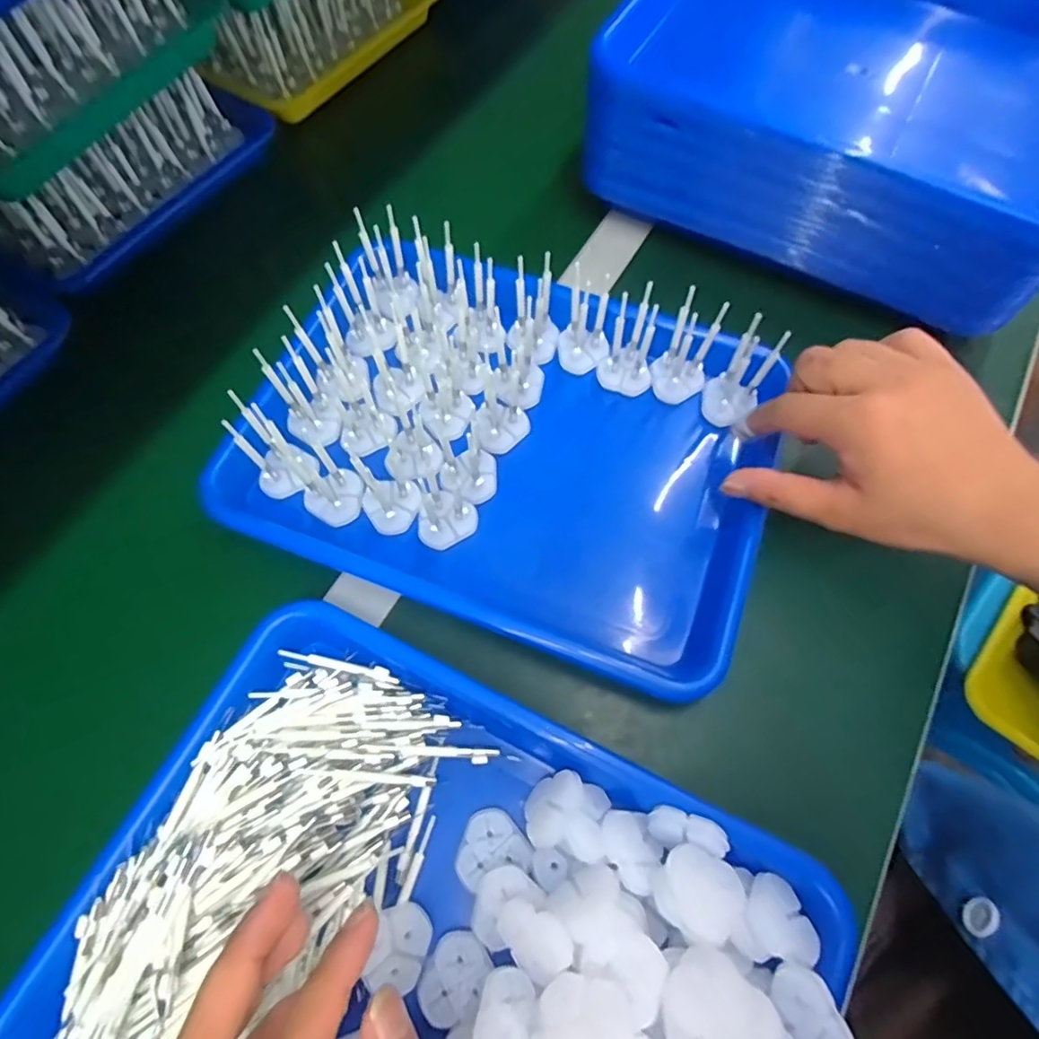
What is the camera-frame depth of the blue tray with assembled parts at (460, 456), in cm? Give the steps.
Opposite edges: (256, 352), (756, 549)
Actual size across the view ~ 35.7 cm
Apparent size = sqrt((756 - 256)**2 + (549 - 352)**2) = 537 px
Focal length ~ 580 px
Distance from the camera = focal length * actual size / apparent size = 580 * 35.7 / 537 = 38.6 cm
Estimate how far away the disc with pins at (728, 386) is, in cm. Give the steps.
Opposite edges: (786, 331), (715, 427)
Actual size across the view ~ 7.6 cm
Apparent size = sqrt((786 - 715)**2 + (427 - 331)**2) = 119 px
Distance from the camera = focal length * actual size / apparent size = 580 * 7.6 / 119 = 37.0 cm
